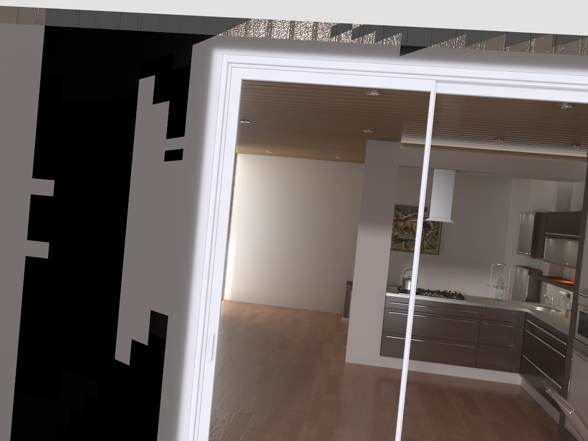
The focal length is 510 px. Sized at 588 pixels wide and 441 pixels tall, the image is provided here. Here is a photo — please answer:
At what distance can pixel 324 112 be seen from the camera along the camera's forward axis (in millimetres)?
4700

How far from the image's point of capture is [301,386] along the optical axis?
17.0ft

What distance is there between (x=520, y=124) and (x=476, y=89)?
199 centimetres

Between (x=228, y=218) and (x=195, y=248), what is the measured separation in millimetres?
247

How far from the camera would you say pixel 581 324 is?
4.34m

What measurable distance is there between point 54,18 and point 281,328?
5.53 meters

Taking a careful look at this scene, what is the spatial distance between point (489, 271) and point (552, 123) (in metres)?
5.00

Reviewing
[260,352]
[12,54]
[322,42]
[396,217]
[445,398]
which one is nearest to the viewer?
[322,42]

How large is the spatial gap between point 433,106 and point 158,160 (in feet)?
5.02

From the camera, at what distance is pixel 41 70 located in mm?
2921

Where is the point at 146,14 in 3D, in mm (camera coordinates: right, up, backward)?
(-825, 1152, -2842)

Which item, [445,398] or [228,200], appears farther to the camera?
[445,398]

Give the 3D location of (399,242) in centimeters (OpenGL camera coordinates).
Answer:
(186, -39, -895)

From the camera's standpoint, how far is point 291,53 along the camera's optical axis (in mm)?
2745

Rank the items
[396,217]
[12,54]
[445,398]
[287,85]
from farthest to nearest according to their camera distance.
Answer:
[396,217]
[445,398]
[287,85]
[12,54]

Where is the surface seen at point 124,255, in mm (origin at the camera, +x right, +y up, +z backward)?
(-954, -196, -2872)

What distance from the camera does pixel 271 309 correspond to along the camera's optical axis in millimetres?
8872

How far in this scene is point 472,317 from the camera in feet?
19.4

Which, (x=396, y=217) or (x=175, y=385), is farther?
(x=396, y=217)

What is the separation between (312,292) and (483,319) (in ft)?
12.4

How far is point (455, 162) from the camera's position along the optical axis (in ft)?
19.7

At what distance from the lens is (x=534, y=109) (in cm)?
381

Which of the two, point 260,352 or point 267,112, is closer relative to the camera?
point 267,112
